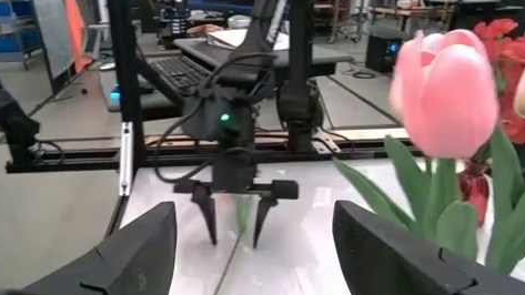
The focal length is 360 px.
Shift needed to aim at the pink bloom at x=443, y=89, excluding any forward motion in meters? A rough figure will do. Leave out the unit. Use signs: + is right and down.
0.07, -0.03
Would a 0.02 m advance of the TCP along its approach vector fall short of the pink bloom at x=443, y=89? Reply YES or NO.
YES.
